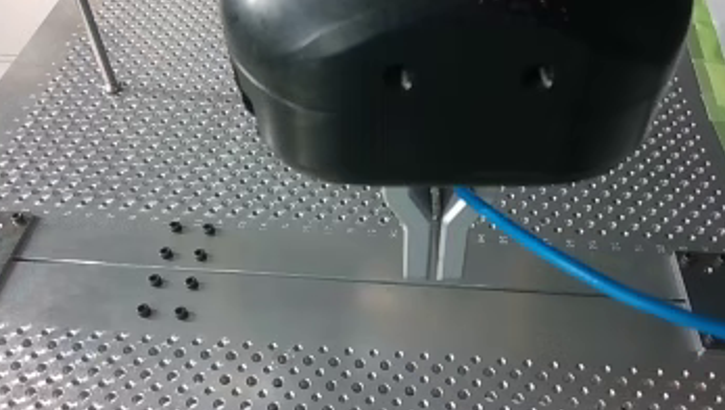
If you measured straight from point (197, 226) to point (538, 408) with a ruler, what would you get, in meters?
~0.332 meters
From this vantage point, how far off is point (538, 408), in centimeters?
~46.0 centimeters
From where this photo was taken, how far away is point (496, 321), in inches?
~20.2 inches
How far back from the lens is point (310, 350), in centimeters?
~49.5 centimeters
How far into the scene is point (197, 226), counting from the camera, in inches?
~22.9 inches
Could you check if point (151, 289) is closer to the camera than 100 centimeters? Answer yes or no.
yes
